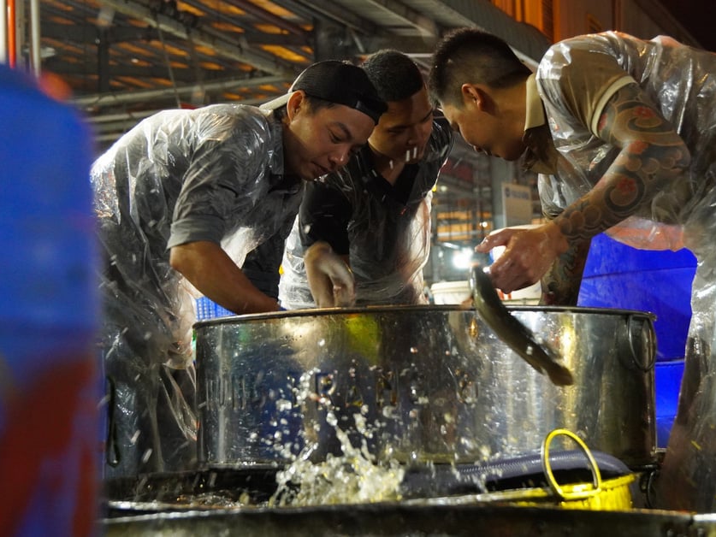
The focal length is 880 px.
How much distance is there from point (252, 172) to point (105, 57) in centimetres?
479

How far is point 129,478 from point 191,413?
0.94 m

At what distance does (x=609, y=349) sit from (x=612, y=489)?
503 millimetres

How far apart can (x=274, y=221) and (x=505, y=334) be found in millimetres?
1506

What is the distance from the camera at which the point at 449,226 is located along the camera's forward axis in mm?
14115

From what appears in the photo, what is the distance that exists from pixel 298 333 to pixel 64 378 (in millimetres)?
1381

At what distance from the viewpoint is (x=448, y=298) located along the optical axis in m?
6.58

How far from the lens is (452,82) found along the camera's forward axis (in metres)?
2.82

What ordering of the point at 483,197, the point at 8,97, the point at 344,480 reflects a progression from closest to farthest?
the point at 8,97, the point at 344,480, the point at 483,197

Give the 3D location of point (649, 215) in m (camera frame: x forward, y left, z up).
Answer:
(2.53, -0.84, 0.15)

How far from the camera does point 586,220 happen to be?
212 centimetres

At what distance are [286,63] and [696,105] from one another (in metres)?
4.89

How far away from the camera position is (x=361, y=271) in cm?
393

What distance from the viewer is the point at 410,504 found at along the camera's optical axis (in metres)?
1.14

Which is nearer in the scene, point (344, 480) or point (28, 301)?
point (28, 301)

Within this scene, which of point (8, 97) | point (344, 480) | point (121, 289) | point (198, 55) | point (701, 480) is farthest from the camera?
point (198, 55)

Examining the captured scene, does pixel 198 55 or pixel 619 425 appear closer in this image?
pixel 619 425

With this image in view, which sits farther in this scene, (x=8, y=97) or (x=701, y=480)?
(x=701, y=480)

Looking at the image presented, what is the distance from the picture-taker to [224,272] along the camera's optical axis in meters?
2.41

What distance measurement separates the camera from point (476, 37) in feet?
9.34

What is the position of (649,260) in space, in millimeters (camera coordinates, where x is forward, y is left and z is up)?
(3817, -1260, 35)

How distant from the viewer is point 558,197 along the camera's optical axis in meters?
2.90

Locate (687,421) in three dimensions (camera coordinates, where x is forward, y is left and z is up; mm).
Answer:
(2339, -870, -404)
